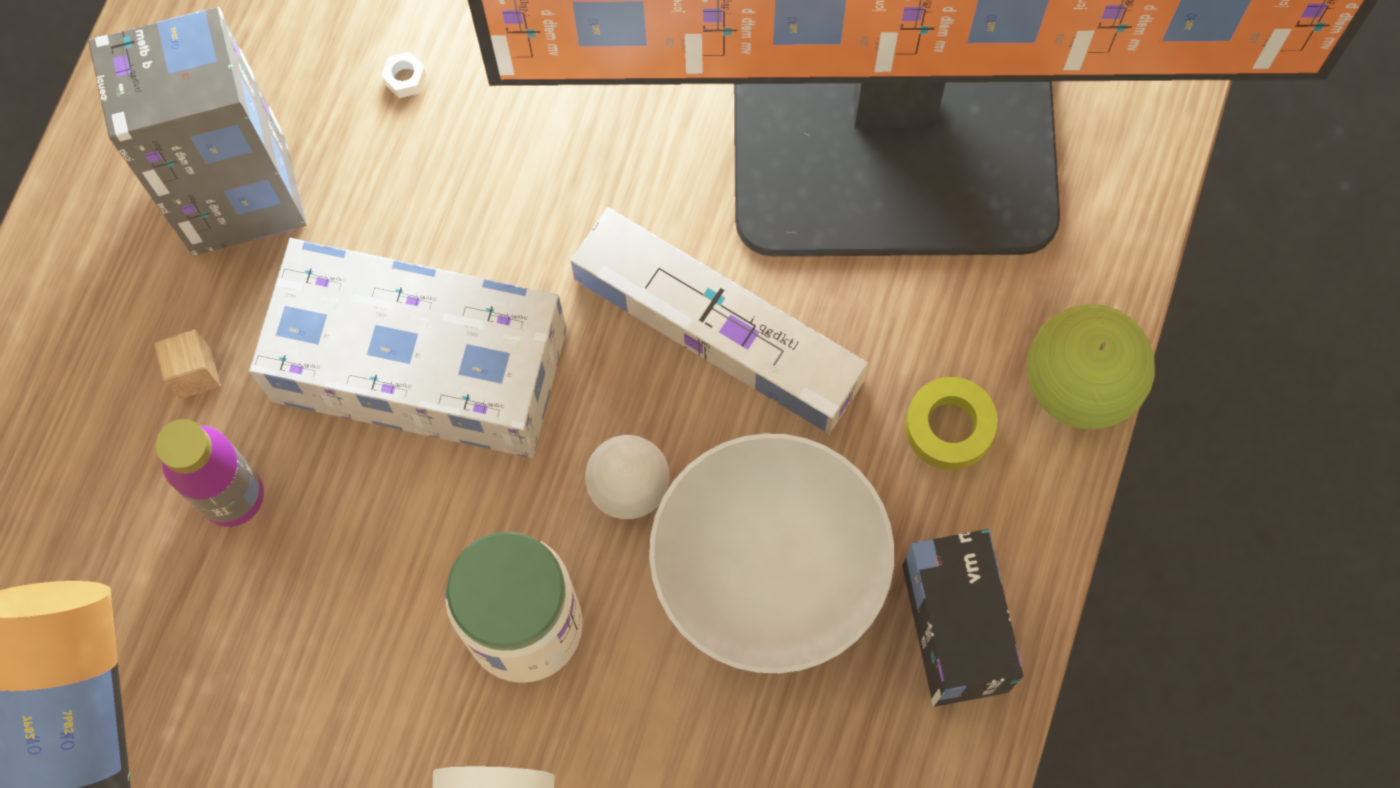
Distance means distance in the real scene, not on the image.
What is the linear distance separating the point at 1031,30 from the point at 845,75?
124 millimetres

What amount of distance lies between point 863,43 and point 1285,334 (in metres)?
1.143

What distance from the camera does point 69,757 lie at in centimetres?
105.7

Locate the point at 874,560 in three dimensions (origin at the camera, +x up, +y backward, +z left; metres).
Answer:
(-0.105, -1.245, -0.110)

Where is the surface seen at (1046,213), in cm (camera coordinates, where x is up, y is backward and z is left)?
(12.2, -133.3, -23.4)

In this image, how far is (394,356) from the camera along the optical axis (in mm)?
1246

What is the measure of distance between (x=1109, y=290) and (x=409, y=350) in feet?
1.535

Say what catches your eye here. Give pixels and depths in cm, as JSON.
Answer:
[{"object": "bottle", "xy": [209, 473], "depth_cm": 119.2}, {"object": "box", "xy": [197, 130], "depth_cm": 117.8}]

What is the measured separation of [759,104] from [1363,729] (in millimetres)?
1114

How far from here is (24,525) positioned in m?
1.287

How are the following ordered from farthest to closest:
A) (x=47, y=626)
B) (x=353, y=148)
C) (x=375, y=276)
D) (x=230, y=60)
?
(x=353, y=148), (x=375, y=276), (x=230, y=60), (x=47, y=626)

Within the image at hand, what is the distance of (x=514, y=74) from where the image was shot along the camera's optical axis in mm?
1250

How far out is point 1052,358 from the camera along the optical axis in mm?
1246

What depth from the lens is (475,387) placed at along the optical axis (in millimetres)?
1240

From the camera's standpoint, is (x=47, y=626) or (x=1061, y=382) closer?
(x=47, y=626)

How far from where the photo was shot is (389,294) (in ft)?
4.129

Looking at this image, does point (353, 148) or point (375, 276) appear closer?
point (375, 276)

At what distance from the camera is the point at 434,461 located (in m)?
1.297
